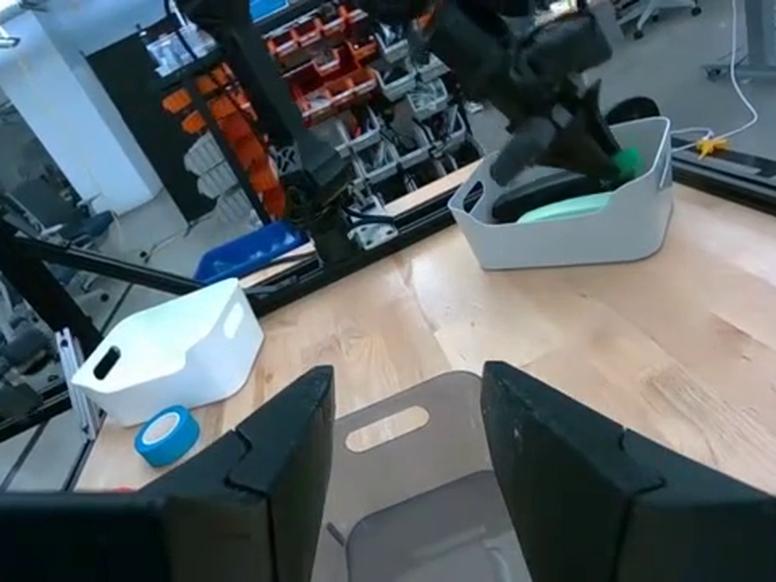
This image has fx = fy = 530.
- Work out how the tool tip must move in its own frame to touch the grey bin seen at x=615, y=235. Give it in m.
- It's 0.216 m right, 0.056 m down and 0.353 m forward in the gripper's frame.
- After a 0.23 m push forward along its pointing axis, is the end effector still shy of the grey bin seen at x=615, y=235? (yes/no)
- yes
